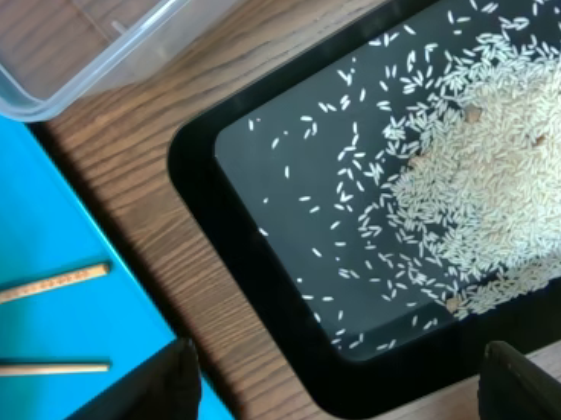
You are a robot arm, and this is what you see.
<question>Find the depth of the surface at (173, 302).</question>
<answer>Maybe 32.8 cm.</answer>
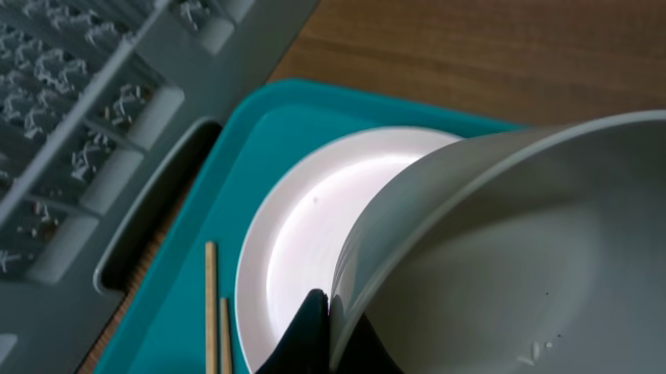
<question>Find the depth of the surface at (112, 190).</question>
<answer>Maybe 22.7 cm.</answer>
